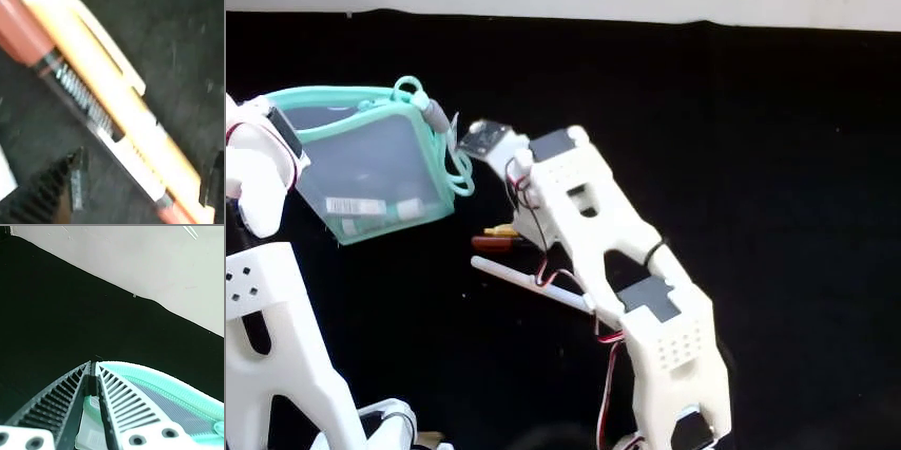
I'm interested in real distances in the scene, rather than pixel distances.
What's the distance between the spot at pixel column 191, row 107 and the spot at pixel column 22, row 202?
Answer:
3 in.
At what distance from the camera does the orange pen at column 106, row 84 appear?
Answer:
5 in.
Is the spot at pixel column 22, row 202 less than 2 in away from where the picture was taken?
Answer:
No.
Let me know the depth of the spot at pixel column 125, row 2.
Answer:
6 in.
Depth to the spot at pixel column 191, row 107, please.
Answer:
6 in.
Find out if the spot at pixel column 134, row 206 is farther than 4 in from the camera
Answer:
Yes.
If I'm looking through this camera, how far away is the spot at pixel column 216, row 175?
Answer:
5 in.
